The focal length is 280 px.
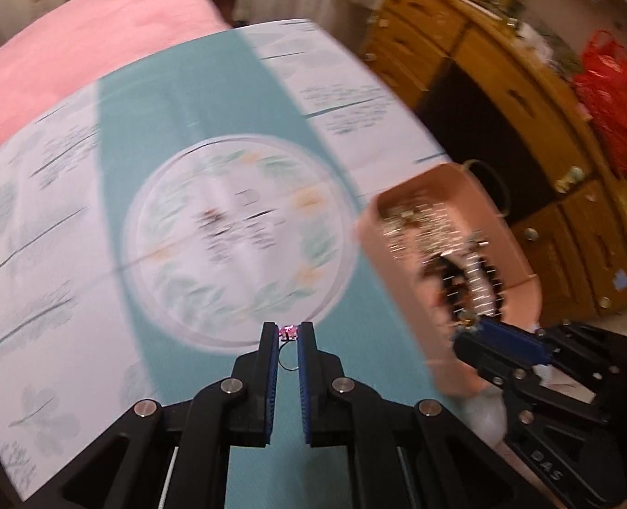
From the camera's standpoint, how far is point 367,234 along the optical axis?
225mm

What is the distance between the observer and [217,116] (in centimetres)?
26.9

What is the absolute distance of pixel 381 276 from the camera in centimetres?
23.7

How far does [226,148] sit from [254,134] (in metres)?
0.033

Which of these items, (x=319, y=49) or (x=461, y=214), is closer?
(x=461, y=214)

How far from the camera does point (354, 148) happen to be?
282 millimetres

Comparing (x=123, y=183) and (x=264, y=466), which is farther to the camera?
(x=123, y=183)

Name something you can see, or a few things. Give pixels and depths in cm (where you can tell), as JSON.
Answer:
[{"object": "small pink-stoned ring", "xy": [287, 333]}, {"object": "teal tablecloth", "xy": [213, 111], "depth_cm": 27.0}, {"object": "pink bed", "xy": [43, 56]}, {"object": "red bag", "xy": [608, 98]}, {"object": "round printed medallion", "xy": [232, 235], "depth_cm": 23.1}]

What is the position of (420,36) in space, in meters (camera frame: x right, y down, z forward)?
(0.360, -0.689, 0.659)

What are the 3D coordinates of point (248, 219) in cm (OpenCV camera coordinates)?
(-5.5, -3.0, 23.8)

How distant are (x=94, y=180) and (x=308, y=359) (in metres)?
0.283

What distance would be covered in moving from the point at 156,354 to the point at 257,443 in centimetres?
16.5

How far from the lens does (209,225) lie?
0.230m

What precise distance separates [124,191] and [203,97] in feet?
0.473

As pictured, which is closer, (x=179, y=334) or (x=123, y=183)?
(x=179, y=334)

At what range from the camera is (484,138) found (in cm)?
89.0

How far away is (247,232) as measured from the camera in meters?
0.234

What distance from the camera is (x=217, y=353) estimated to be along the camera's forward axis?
0.656ft
